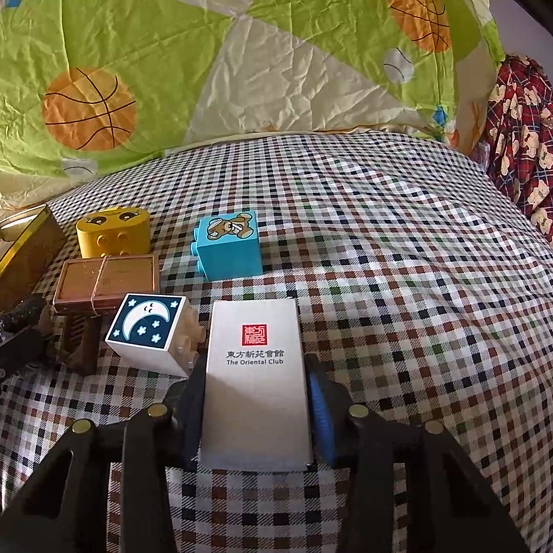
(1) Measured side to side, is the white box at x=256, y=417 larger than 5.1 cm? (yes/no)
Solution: No.
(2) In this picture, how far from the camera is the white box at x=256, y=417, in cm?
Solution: 9.0 cm.
